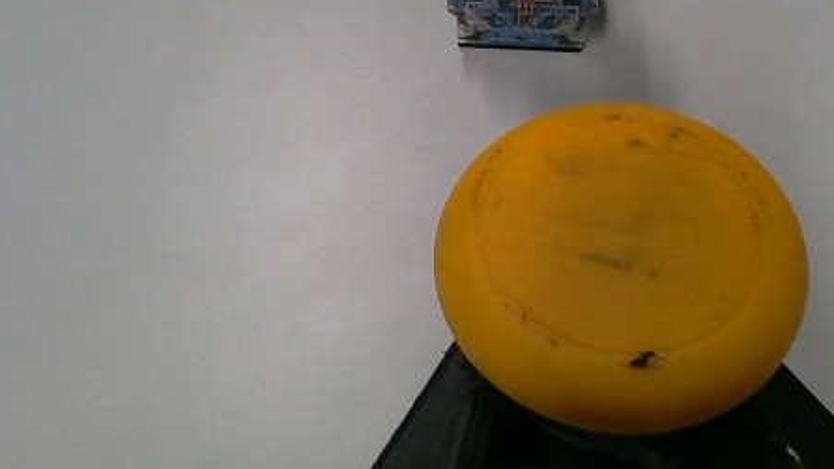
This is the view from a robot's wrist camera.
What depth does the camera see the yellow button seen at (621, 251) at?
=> From the look of it, the yellow button seen at (621, 251) is 0.071 m from the camera.
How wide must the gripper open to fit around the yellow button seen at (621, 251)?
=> In reality, the yellow button seen at (621, 251) is 0.037 m wide.
